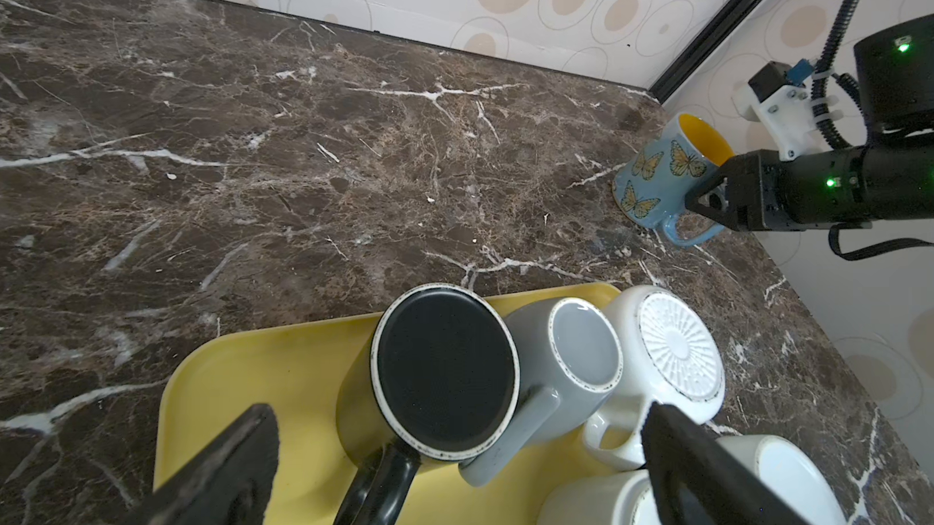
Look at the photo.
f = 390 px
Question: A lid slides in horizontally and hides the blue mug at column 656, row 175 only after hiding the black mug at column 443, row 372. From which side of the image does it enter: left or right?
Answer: left

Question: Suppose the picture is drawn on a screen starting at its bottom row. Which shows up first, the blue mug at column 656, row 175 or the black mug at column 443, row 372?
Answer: the black mug

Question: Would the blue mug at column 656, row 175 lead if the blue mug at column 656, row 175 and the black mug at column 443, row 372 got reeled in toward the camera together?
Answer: no

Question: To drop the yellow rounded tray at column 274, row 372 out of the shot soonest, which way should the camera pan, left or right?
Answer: right

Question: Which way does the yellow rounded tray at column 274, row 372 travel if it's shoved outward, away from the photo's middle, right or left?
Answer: left

